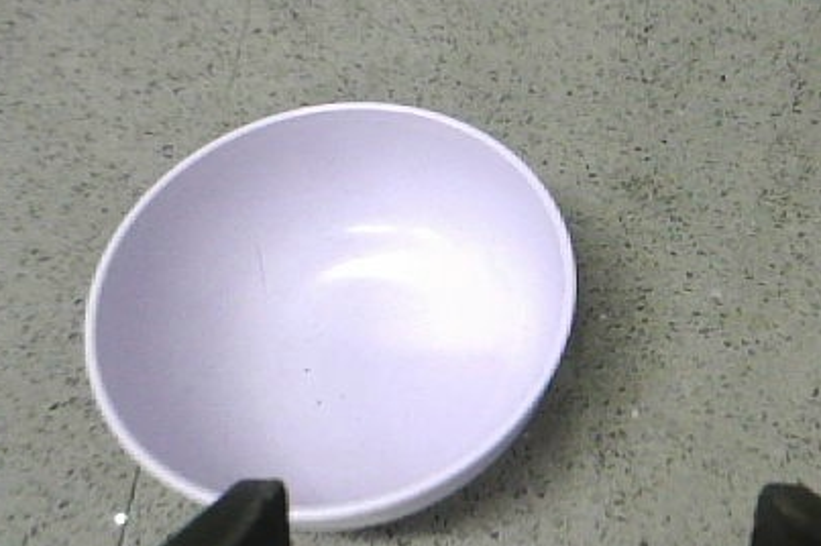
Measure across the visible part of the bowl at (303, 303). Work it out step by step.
Real span: about 13.3 cm
Endpoints: (103, 256), (557, 364)
Apparent span = sqrt((557 - 103)^2 + (364 - 256)^2) = 467 px
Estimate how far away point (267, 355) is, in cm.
31.7
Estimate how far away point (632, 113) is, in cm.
38.4
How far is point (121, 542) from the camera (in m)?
0.300
